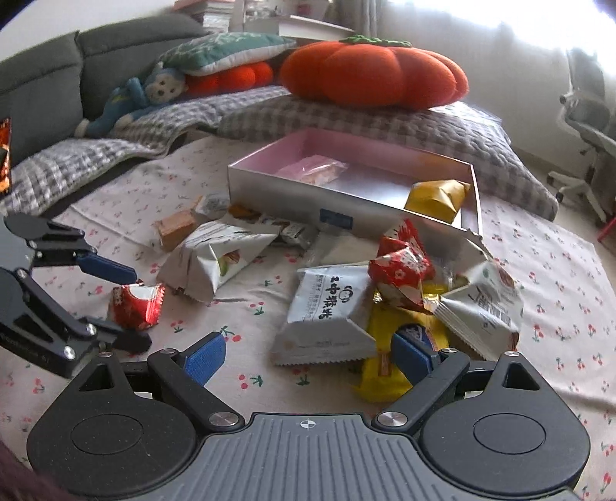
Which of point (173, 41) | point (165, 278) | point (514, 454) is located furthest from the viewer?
point (173, 41)

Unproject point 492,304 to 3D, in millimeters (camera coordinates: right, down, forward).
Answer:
(130, 27, 171)

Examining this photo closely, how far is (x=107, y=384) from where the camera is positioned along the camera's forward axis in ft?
0.233

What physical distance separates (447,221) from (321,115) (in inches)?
13.05

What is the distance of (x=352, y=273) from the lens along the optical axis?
0.192 m

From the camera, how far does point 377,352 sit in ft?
0.506

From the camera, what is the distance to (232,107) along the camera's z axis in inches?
23.58

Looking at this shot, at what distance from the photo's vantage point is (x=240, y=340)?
0.596 feet

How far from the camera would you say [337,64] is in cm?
37.7

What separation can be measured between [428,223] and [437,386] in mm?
174

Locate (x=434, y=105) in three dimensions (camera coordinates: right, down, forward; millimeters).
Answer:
(219, -280, 410)

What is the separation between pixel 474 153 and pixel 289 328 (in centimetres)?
38.6

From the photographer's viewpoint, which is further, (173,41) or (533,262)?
(173,41)

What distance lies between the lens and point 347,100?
41.3 cm

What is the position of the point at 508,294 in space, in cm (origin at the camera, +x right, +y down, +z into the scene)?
(14.9, 2.1, 17.6)

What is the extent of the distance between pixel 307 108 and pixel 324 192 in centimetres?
30.8

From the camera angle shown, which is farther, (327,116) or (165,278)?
(327,116)

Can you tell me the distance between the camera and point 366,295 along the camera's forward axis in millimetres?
173

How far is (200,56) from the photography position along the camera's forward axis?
0.551 m

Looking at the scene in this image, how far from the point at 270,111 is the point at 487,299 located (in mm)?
477

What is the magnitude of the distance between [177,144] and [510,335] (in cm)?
60.5

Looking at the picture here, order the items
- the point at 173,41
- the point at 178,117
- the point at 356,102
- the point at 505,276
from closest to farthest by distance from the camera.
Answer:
the point at 505,276
the point at 356,102
the point at 178,117
the point at 173,41

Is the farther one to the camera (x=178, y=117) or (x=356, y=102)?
(x=178, y=117)
